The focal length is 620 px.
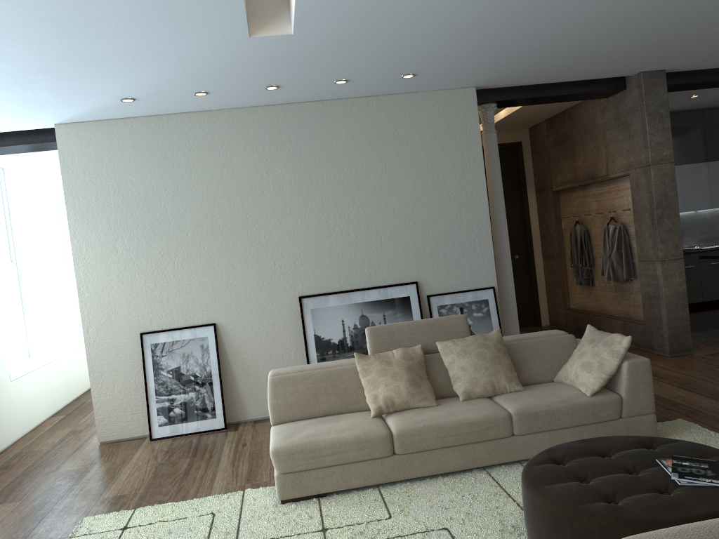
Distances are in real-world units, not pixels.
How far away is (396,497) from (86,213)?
3904 mm

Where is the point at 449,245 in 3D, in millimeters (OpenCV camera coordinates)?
(894, -242, 6220)

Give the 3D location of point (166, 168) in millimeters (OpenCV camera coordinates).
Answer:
(-1811, -947, 5852)

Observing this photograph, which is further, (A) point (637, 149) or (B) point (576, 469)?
(A) point (637, 149)

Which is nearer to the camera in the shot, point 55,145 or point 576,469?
point 576,469

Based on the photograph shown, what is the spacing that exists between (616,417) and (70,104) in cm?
482

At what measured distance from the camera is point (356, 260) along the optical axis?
6.10 m

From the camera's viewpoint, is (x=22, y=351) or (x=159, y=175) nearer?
(x=159, y=175)

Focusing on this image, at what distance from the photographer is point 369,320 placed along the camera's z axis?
606 cm

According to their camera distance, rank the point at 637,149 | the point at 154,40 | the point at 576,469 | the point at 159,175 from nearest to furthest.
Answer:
the point at 576,469 < the point at 154,40 < the point at 159,175 < the point at 637,149

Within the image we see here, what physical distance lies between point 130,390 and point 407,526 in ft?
11.4

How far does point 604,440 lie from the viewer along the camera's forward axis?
11.1 ft

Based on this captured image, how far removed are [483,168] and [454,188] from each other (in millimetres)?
362

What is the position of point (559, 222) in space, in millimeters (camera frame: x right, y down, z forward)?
(2856, -675, 8871)

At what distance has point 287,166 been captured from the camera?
236 inches

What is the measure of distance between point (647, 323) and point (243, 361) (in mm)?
4395

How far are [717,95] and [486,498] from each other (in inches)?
290

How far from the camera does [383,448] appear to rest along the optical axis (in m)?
3.92

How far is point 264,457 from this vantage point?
16.0 feet

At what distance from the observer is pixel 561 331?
492 cm

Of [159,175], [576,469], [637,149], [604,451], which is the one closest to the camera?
[576,469]

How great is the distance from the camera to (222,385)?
5.85 meters

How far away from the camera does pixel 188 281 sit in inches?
232
